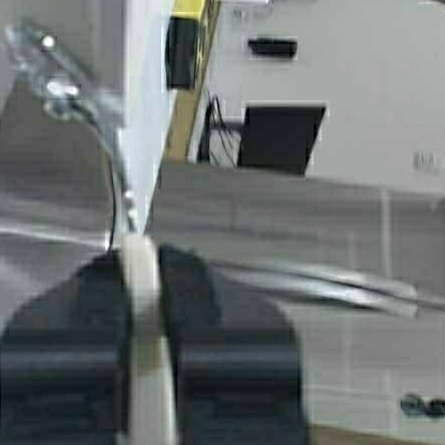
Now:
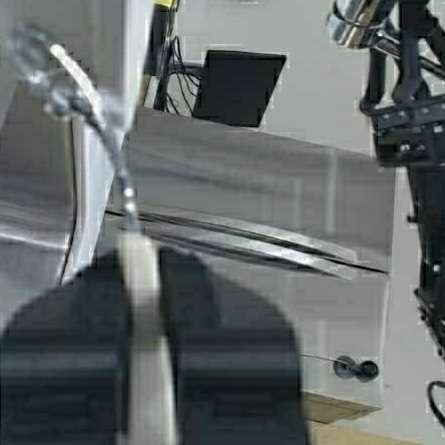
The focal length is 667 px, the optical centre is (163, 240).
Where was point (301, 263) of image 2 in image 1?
[358, 302]
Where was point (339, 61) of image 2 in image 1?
[381, 109]
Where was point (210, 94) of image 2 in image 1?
[252, 148]
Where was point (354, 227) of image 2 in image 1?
[408, 265]
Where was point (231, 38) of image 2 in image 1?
[270, 95]
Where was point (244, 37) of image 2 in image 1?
[283, 93]
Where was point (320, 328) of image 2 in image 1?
[381, 370]
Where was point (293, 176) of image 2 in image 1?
[341, 218]
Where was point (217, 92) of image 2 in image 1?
[260, 144]
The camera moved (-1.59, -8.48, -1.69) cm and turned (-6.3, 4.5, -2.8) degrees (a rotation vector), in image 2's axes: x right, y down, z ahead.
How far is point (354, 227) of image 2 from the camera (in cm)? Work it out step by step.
Same point in image 1: (408, 265)
Lens distortion: small
Corrected for the turn = (408, 265) rotated by (6.3, -4.5, 2.8) degrees = (351, 202)
Parallax in y = 202 - 227 = -25 px
Pixels from centre = 202 - 240 = -38 px
Depth = (focal length * move down - pixels from centre * move ahead) / parallax = (667 * (-8.48) - (-38) * (-1.69)) / (-25) = (-5656.16 - 64.22) / (-25) = -5720.38 / (-25) = 228.8 cm
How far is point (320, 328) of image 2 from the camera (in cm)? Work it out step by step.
Same point in image 1: (381, 370)
Lens distortion: small
Corrected for the turn = (381, 370) rotated by (6.3, -4.5, 2.8) degrees = (317, 302)
Parallax in y = 302 - 328 = -26 px
Pixels from centre = 302 - 240 = 62 px
Depth = (focal length * move down - pixels from centre * move ahead) / parallax = (667 * (-8.48) - 62 * (-1.69)) / (-26) = (-5656.16 - (-104.78)) / (-26) = -5551.38 / (-26) = 213.5 cm
